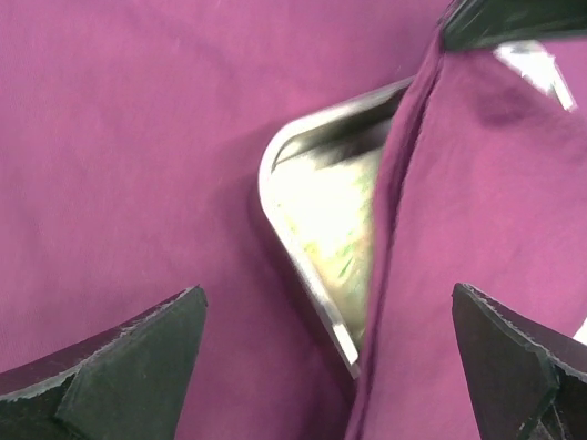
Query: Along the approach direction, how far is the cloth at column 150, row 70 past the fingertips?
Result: The cloth at column 150, row 70 is 10.8 cm ahead.
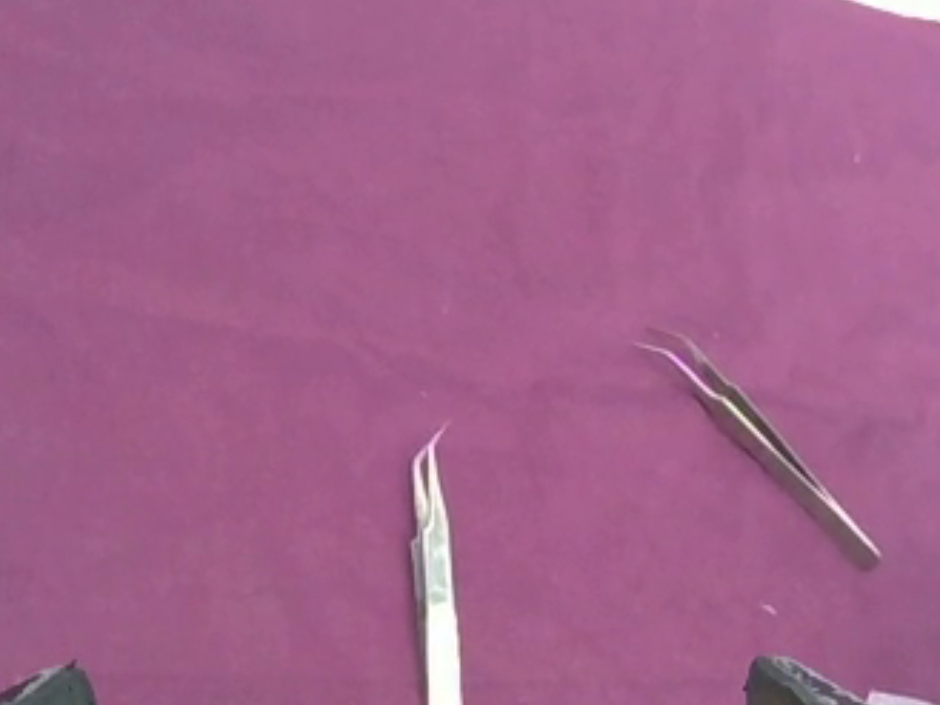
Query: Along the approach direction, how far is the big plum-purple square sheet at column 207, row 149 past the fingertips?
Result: The big plum-purple square sheet at column 207, row 149 is 24.5 cm ahead.
